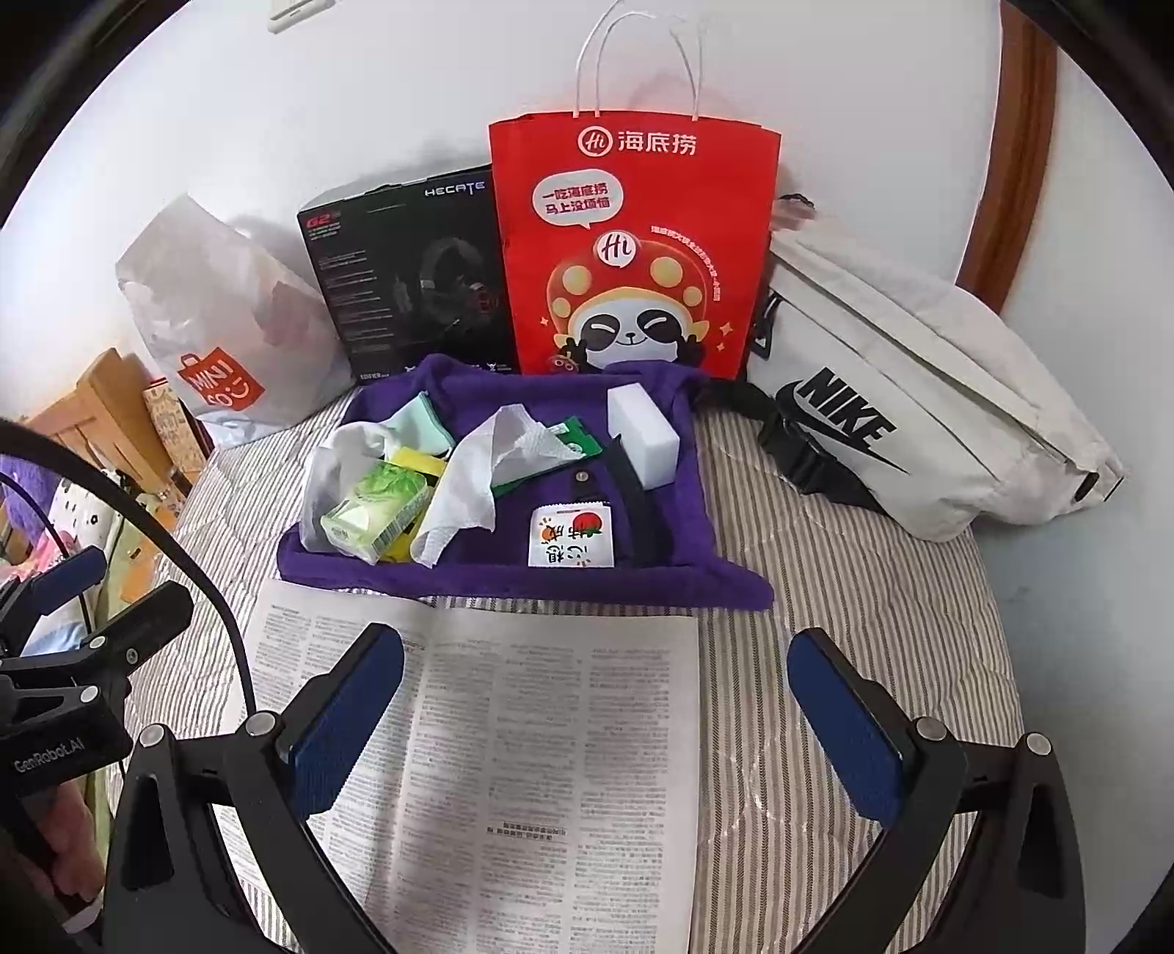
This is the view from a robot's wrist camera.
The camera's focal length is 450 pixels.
Input: Is the white sponge narrow enough to fit between fingers with a 70 mm opening?
A. Yes
B. No
Output: A
Input: How do I get the purple towel near (711, 584) to the location of the white sponge near (650, 442)? Answer in camera directions: left/right, up/down, forward/back.
A. right: 38 mm; down: 102 mm; forward: 37 mm
B. left: 38 mm; up: 102 mm; forward: 37 mm
C. left: 38 mm; down: 102 mm; forward: 37 mm
D. right: 38 mm; up: 102 mm; forward: 37 mm
Output: B
Input: Toward the black strap near (808, 468), how far does the purple towel near (711, 584) need to go in each camera direction: left/right, up/down, forward/back?
A. left: 108 mm; up: 86 mm; forward: 65 mm
B. right: 108 mm; down: 86 mm; forward: 65 mm
C. right: 108 mm; up: 86 mm; forward: 65 mm
D. left: 108 mm; down: 86 mm; forward: 65 mm
Output: C
